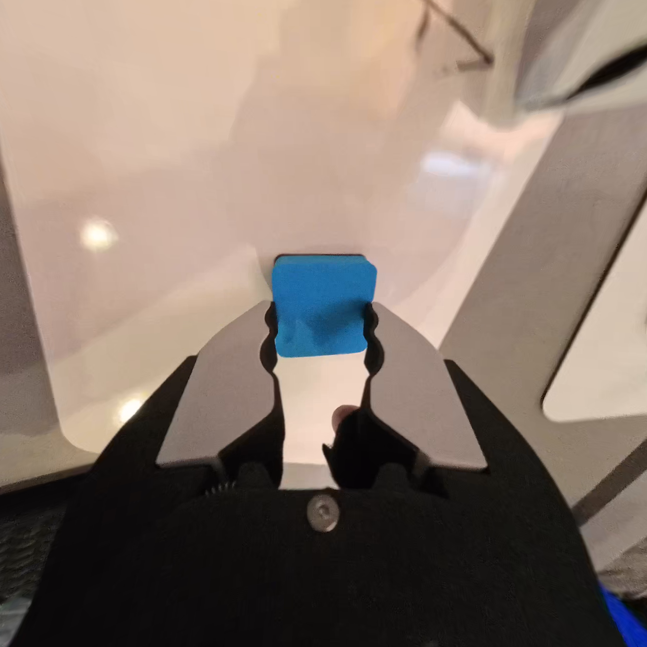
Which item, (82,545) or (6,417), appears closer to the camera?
(82,545)

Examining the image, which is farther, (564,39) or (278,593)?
(564,39)

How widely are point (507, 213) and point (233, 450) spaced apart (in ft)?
0.561

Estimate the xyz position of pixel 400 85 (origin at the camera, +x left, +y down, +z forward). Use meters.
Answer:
(-0.032, -0.101, 0.115)

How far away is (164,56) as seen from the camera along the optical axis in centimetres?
10.2

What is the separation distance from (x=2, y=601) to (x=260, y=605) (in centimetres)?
37.7

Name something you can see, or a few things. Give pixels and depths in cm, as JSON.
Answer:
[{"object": "eraser", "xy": [322, 301], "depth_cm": 13.3}, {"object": "whiteboard", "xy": [175, 158], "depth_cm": 11.7}]

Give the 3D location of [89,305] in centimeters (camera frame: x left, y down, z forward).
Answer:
(12.1, -0.9, 14.1)

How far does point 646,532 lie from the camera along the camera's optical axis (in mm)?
376

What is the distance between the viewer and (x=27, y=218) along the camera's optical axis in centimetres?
12.0

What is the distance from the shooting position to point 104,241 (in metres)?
0.128

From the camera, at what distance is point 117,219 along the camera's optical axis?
125 mm

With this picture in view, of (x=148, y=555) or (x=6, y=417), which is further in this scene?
(x=6, y=417)

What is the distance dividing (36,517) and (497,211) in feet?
1.153

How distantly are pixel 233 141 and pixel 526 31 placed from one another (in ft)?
0.423

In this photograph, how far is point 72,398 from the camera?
0.542 ft

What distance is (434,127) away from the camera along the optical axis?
124 mm

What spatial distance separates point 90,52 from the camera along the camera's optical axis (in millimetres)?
99
